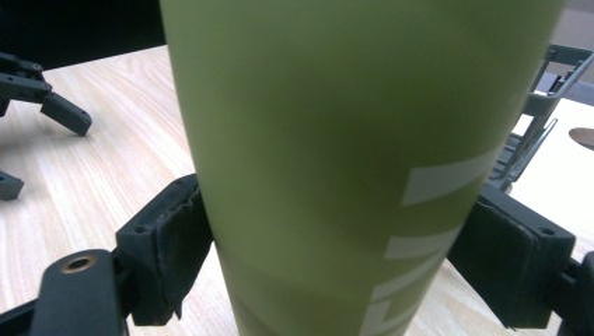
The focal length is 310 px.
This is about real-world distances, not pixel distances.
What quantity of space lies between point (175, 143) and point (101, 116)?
0.11 m

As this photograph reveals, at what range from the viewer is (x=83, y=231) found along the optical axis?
8.05 inches

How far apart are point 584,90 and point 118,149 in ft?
8.36

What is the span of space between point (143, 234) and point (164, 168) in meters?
0.21

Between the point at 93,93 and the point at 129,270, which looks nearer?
the point at 129,270

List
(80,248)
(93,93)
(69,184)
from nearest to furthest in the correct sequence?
1. (80,248)
2. (69,184)
3. (93,93)

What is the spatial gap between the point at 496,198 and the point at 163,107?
33.7cm

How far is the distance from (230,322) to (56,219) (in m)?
0.15

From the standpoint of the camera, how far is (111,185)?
9.45 inches

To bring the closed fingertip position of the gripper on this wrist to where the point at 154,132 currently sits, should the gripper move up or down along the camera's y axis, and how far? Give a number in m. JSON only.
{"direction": "up", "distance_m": 0.041}

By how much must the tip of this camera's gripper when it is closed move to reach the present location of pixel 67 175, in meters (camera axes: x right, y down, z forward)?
(-0.197, 0.000, 0.136)

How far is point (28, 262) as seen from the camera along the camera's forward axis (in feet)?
0.61

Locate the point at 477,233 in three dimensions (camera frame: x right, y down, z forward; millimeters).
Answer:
(47, 17, 79)

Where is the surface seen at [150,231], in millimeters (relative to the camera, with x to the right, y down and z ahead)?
(-30, 13, 63)

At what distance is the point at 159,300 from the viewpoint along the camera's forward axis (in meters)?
0.07

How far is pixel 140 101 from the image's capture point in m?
0.35

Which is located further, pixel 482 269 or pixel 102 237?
pixel 102 237

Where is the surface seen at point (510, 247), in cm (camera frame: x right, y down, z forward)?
(4.9, 1.8, 6.9)

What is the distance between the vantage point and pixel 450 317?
0.524 feet

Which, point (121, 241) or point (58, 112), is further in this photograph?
point (58, 112)

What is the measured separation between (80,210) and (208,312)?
0.13m

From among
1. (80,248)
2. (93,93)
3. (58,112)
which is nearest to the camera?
(80,248)

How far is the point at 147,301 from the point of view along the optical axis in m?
0.07

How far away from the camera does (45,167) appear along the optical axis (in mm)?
257

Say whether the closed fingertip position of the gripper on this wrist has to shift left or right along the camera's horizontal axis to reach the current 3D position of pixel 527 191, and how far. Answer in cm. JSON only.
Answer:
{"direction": "right", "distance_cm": 17.0}

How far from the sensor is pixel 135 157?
267 mm

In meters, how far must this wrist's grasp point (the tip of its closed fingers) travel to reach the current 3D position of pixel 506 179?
0.12
